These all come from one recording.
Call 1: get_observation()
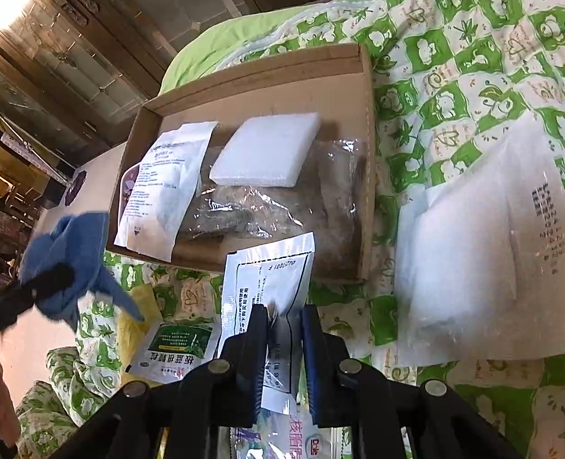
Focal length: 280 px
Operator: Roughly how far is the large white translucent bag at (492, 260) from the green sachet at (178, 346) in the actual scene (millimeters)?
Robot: 237 millimetres
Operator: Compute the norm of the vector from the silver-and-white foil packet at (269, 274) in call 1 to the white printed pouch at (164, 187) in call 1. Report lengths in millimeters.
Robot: 162 millimetres
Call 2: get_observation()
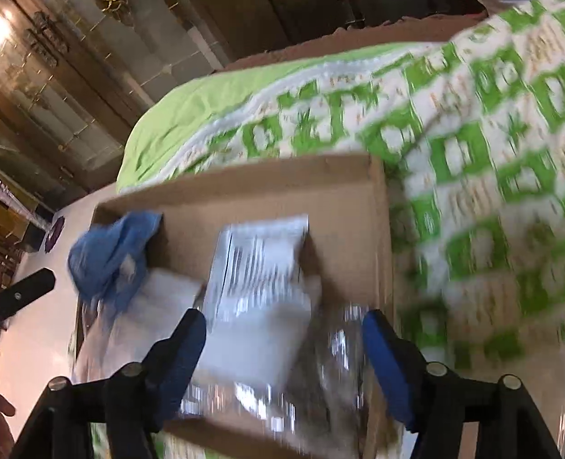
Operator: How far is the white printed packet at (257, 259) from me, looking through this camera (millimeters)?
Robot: 186 millimetres
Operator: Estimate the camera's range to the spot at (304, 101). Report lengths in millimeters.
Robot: 238 millimetres
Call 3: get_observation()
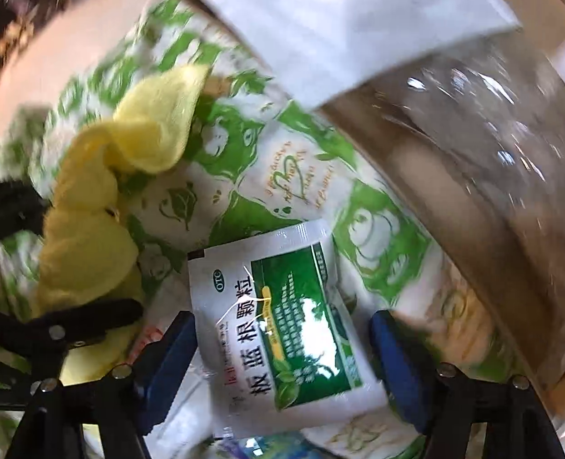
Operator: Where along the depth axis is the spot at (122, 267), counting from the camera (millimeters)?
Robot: 106 millimetres
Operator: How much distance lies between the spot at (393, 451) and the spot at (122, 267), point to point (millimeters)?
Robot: 144 millimetres
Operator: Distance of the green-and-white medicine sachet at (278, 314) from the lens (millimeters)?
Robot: 102 millimetres
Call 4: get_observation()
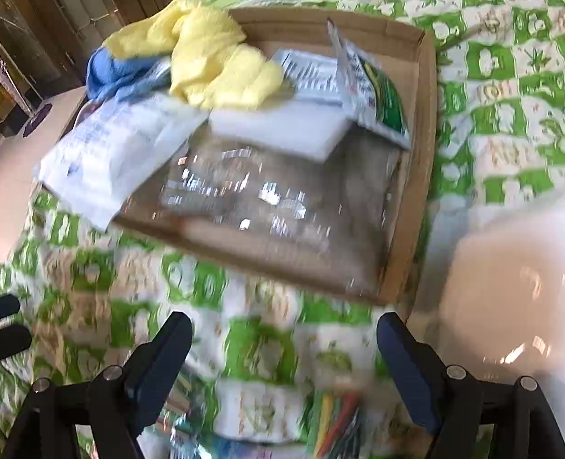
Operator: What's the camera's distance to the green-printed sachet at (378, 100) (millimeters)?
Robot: 152 millimetres
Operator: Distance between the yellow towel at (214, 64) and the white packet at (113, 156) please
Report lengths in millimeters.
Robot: 88 millimetres
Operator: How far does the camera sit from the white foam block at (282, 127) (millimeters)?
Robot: 132 millimetres
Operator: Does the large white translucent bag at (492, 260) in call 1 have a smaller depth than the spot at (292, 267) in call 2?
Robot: yes
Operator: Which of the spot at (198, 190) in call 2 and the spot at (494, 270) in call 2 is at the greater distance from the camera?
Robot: the spot at (198, 190) in call 2
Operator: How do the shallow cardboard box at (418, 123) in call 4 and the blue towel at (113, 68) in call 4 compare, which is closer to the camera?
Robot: the shallow cardboard box
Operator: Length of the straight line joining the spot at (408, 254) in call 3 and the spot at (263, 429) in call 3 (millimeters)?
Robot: 90 millimetres
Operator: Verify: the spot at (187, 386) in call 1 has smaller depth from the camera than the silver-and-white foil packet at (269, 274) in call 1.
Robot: yes
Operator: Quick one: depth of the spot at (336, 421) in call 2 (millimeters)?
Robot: 138 millimetres
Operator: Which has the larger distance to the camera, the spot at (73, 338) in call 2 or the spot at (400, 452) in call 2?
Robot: the spot at (73, 338) in call 2
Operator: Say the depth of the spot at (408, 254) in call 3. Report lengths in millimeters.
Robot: 99 millimetres
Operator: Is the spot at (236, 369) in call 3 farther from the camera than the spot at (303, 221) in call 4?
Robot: no
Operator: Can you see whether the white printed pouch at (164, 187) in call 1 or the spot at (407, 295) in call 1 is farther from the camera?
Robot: the white printed pouch at (164, 187) in call 1
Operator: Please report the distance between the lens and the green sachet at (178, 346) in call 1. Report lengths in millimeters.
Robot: 217 millimetres
